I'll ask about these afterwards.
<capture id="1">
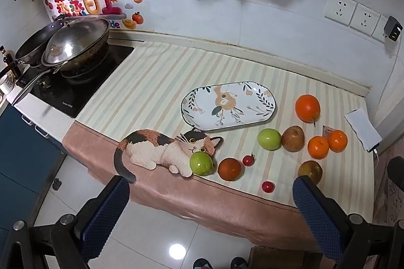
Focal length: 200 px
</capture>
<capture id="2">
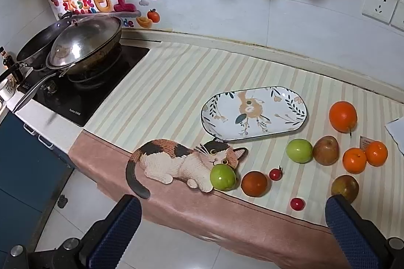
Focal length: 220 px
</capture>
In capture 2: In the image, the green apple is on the right.
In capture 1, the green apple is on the right.
